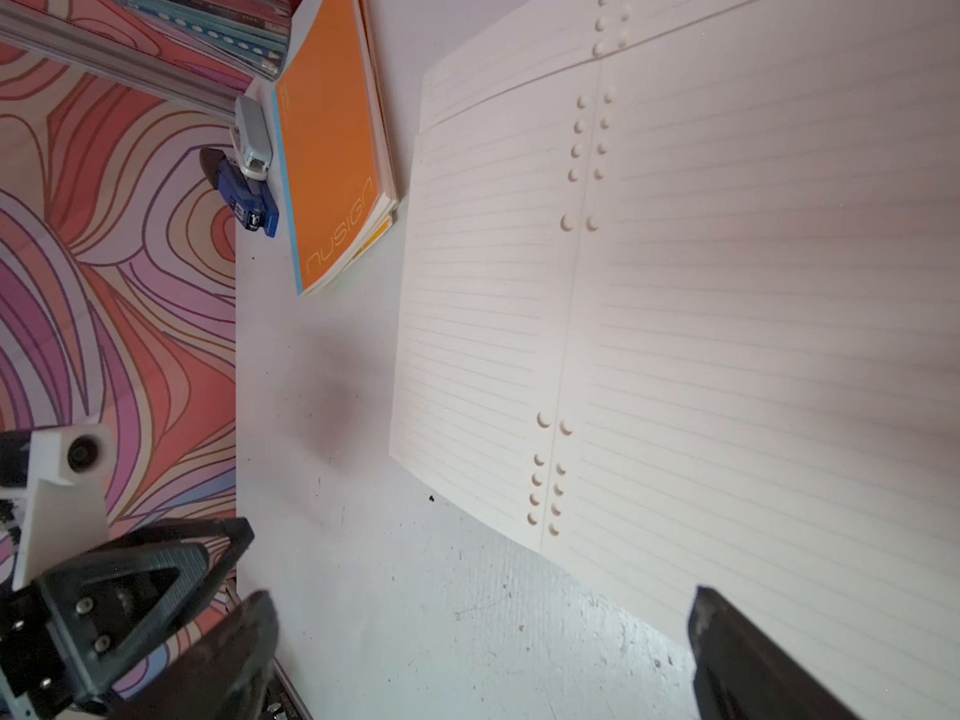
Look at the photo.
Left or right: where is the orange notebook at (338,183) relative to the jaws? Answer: left
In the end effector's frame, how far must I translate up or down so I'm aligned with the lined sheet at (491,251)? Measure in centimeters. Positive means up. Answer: 3.7
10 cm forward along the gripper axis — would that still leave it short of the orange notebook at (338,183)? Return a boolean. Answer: true
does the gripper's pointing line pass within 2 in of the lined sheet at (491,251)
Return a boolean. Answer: true
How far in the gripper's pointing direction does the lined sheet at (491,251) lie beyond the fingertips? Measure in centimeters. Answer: 18.2
